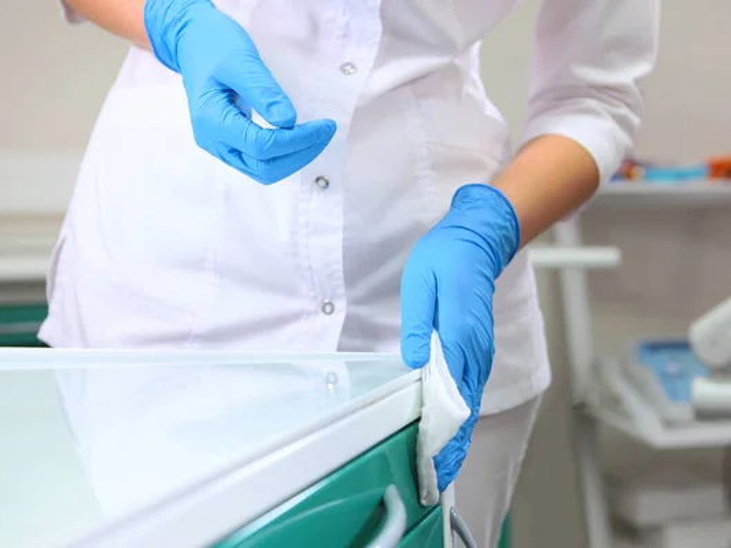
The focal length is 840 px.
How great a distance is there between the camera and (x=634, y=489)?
1.70m

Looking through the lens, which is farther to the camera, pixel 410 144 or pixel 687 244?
pixel 687 244

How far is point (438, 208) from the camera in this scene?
730mm

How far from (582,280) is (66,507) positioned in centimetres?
167

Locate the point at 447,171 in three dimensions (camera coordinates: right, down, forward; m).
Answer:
(0.07, -0.09, 0.74)

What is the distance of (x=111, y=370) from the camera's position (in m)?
0.49

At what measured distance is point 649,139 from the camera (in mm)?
1996

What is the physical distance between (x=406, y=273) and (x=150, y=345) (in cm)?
23

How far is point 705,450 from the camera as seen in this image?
6.65ft

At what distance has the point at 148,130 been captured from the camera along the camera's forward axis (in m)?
0.73

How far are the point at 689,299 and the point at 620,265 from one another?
0.63ft

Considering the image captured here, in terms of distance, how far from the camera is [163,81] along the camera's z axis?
77 centimetres

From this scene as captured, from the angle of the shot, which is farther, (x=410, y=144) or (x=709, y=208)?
(x=709, y=208)

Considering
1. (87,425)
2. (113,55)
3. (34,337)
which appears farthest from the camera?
(113,55)

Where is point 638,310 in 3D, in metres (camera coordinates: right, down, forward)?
(0.65, 0.09, 2.01)

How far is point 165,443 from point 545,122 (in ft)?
2.06

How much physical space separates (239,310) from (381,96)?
0.22 m

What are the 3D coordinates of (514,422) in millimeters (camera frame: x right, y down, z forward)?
(137, 137, 775)

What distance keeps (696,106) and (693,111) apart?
15mm

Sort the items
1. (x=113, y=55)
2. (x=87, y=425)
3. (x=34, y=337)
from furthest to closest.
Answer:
(x=113, y=55) > (x=34, y=337) > (x=87, y=425)

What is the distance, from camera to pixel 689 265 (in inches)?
79.2

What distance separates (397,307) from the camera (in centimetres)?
71

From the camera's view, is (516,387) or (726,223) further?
(726,223)
